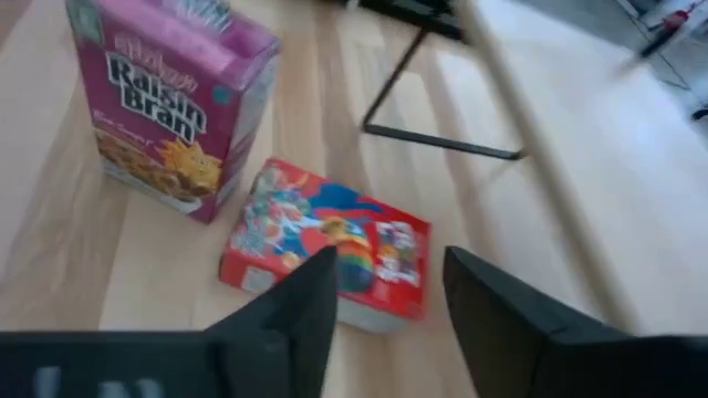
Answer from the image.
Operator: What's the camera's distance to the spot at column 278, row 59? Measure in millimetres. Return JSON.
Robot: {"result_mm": 164}
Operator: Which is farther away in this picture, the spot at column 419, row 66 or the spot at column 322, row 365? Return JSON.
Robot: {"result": "spot at column 419, row 66"}
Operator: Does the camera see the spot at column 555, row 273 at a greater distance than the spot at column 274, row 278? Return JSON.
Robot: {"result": true}
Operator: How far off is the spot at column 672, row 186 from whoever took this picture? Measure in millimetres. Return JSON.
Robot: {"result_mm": 192}
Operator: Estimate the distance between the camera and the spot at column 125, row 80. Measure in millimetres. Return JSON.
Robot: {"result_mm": 153}
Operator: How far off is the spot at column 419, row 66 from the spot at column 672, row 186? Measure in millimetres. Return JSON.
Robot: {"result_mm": 305}
